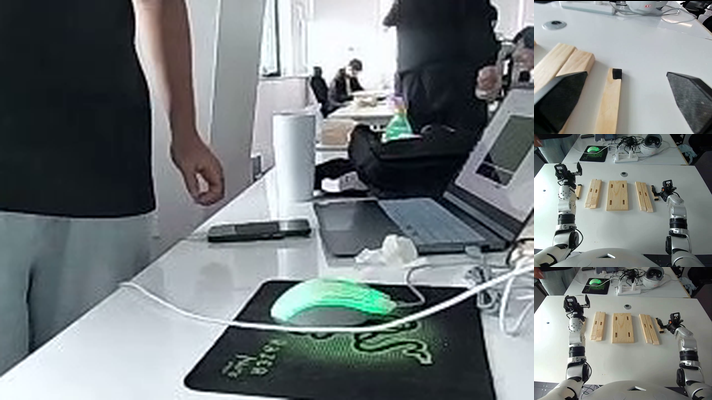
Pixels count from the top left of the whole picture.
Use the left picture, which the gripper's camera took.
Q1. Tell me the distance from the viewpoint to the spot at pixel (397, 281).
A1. 0.706 metres

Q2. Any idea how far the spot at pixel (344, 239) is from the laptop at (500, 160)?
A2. 0.292 metres

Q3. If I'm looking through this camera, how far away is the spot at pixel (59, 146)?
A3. 0.788 metres

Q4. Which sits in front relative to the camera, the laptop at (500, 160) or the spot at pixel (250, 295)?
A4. the spot at pixel (250, 295)

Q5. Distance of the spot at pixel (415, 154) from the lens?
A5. 1.131 metres

